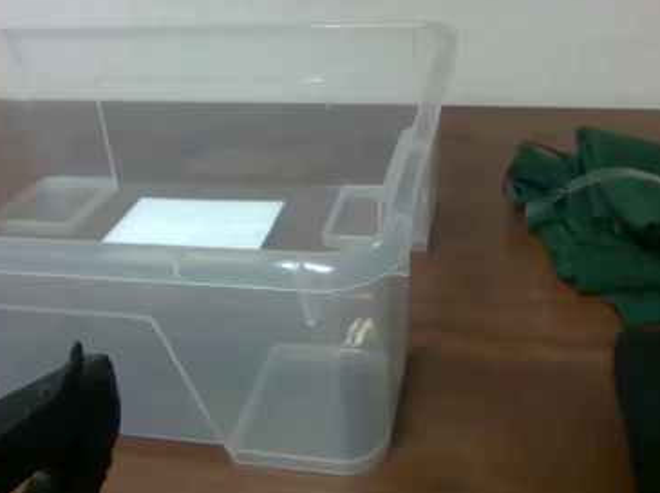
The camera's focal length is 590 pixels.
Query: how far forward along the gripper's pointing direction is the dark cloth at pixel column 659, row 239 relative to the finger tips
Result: ~22.4cm.
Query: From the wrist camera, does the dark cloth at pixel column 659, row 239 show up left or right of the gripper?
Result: Right.
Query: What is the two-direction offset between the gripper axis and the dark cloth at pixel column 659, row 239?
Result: Right 14.3cm / down 9.3cm.
